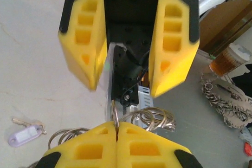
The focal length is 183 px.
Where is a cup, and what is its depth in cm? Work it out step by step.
Position in the image: (226, 60)
Opposite edges: (222, 52), (236, 67)
Apparent size = sqrt((236 - 222)^2 + (67 - 52)^2) = 21 px
Real size ≈ 7.9 cm
Distance = focal length * real size / apparent size = 183 * 7.9 / 21 = 68.8 cm
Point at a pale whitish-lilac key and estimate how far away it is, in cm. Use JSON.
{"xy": [25, 134], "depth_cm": 29.2}
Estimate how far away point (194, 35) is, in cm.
10.6
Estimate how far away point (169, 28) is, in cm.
11.3
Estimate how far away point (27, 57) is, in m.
0.393
